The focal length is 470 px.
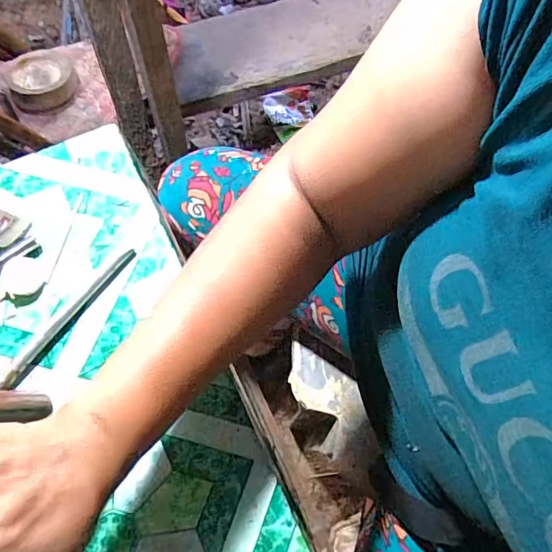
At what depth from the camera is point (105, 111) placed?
810 millimetres

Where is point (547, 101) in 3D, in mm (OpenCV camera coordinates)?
(107, -69, 173)

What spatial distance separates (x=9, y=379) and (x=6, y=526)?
191 mm

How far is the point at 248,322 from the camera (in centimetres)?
31.4

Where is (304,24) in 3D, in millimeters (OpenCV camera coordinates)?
(55, -476, 850)

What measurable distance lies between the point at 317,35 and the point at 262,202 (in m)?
0.655

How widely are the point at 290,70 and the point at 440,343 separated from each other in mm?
720

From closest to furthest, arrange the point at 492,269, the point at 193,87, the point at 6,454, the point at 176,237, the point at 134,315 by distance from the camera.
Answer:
the point at 492,269 → the point at 6,454 → the point at 134,315 → the point at 176,237 → the point at 193,87

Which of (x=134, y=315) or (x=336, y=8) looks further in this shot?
(x=336, y=8)

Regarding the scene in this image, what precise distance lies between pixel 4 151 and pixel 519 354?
739mm

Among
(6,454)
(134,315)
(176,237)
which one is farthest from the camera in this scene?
(176,237)

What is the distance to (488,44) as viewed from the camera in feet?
0.602

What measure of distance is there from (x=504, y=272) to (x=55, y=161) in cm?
40.8

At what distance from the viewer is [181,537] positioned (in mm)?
364

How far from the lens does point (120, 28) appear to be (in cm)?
60.2

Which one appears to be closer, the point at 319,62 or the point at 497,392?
the point at 497,392

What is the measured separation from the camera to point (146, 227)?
431mm

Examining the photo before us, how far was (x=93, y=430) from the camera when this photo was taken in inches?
10.87

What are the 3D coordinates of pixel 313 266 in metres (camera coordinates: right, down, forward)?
(0.028, -0.008, 0.332)

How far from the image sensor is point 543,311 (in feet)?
0.661

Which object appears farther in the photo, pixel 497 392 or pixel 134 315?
pixel 134 315

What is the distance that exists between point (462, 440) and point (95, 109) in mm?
780

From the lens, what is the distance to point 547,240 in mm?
189
